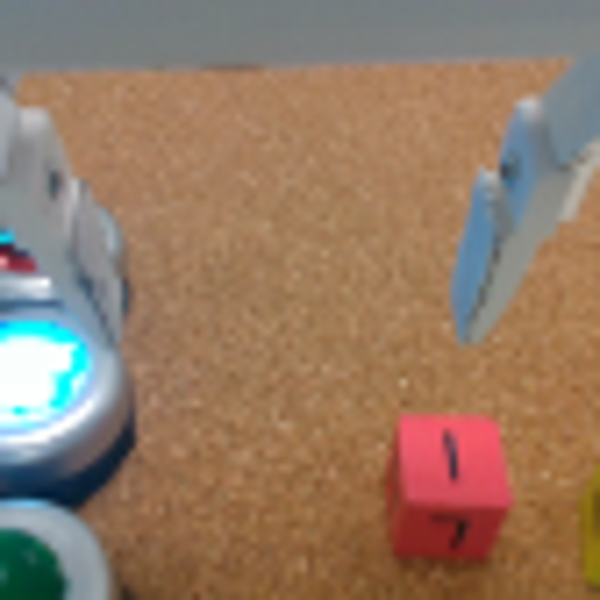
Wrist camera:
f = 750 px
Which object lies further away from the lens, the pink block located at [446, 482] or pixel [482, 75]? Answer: pixel [482, 75]
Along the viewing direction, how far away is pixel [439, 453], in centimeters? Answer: about 24.1 centimeters
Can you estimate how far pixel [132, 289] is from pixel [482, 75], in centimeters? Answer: about 28.7 centimeters
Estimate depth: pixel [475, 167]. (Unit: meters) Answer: about 0.417 meters
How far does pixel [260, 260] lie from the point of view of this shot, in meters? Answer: about 0.358 meters
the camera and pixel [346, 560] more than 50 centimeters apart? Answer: no
